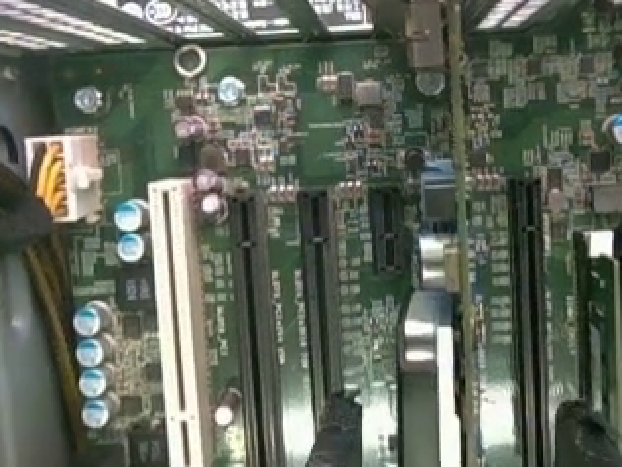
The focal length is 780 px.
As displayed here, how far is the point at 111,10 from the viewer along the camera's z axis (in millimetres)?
172

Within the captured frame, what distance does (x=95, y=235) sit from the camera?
240mm

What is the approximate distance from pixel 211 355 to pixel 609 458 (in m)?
0.143

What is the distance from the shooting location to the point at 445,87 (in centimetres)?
22.1

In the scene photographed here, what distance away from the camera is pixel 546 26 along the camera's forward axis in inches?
8.60

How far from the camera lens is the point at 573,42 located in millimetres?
218

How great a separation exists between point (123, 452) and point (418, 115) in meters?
0.133

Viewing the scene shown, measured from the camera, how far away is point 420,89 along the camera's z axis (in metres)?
0.224

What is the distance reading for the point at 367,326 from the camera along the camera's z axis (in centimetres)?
23.6

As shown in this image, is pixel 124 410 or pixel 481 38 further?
pixel 124 410

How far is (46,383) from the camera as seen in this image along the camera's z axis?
9.55 inches

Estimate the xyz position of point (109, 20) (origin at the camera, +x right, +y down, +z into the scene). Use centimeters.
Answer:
(-4.5, -4.9, 18.2)

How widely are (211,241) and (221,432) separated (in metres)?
0.057

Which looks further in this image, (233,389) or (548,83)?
(233,389)

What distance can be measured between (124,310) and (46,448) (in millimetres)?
45

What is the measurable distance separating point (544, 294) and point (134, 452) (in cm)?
13.1

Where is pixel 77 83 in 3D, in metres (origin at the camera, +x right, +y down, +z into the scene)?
(-0.067, -0.044, 0.235)

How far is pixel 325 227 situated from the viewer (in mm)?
231

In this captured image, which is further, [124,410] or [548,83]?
[124,410]

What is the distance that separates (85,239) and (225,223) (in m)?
0.042

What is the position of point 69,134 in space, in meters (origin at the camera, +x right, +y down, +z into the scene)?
(-0.070, -0.029, 0.237)
